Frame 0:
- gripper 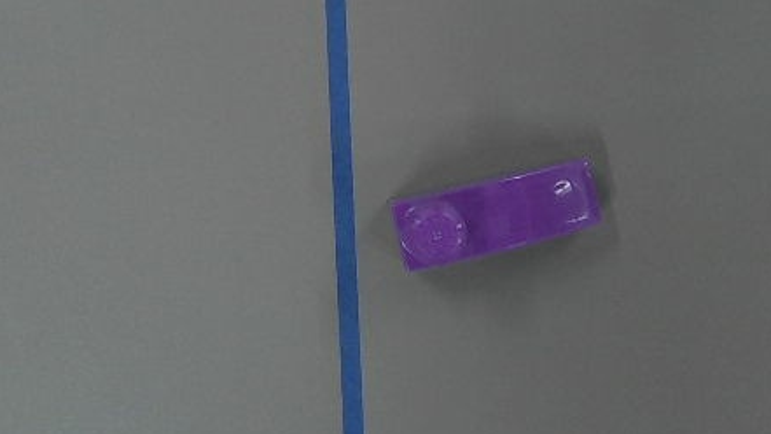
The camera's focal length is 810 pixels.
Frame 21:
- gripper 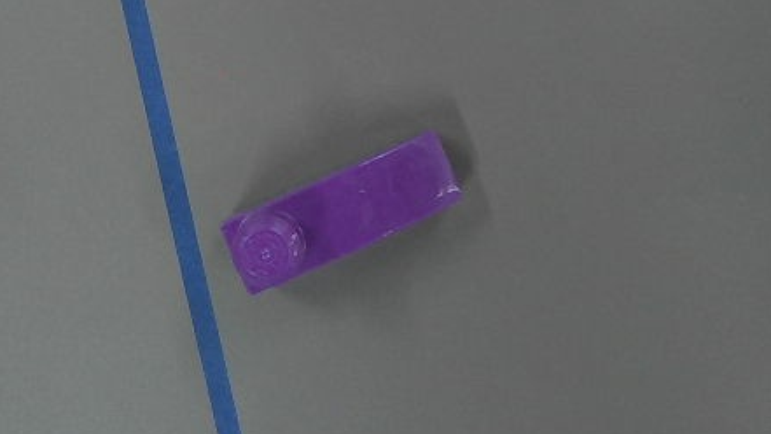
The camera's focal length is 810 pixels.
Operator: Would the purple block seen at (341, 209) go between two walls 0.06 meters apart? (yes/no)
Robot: Yes.
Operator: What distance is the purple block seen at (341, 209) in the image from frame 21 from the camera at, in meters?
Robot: 0.311
